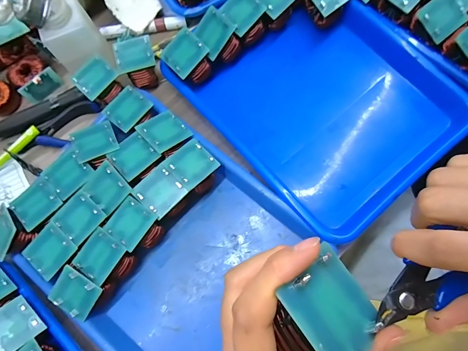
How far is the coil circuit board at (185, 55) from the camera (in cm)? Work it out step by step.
Opposite edges: (171, 40), (208, 76)
Actual span across the line of sight ≈ 6.4 cm
Apparent span = √((208 − 171)² + (76 − 40)²) = 52 px
Focal length ≈ 290 px
Depth = focal length × actual span ÷ apparent span = 290 × 6.4 ÷ 52 = 35.7 cm
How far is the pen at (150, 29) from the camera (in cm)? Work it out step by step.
Opposite edges: (101, 33), (185, 21)
Actual span across the line of sight ≈ 11.8 cm
Apparent span = √((185 − 101)² + (33 − 21)²) = 85 px
Depth = focal length × actual span ÷ apparent span = 290 × 11.8 ÷ 85 = 40.3 cm
